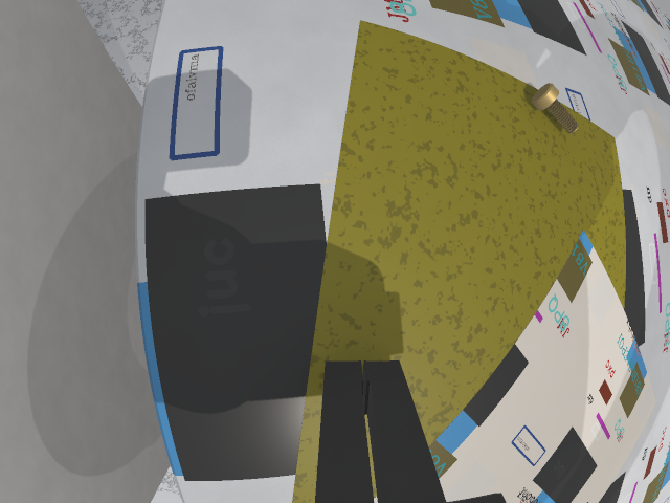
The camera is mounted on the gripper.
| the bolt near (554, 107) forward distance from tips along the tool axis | 0.058 m |
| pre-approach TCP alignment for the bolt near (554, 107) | 0.121 m right, 0.128 m up |
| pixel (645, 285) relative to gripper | 0.235 m right, 0.012 m up, 0.059 m forward |
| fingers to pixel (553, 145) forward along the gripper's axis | 0.063 m |
